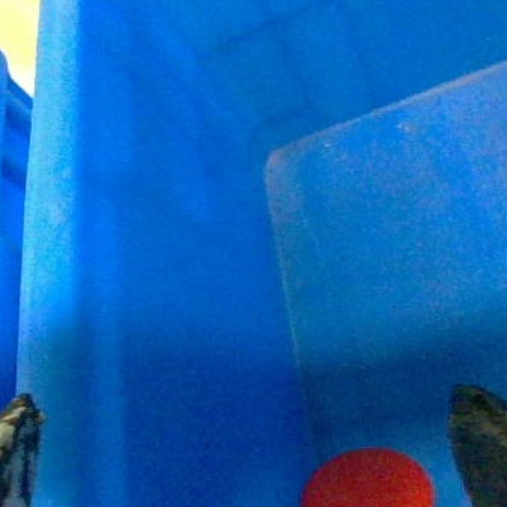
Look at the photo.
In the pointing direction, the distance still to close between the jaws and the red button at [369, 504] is 1 cm.
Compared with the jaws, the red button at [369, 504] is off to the right.
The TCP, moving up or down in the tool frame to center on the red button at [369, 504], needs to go 4 cm down.
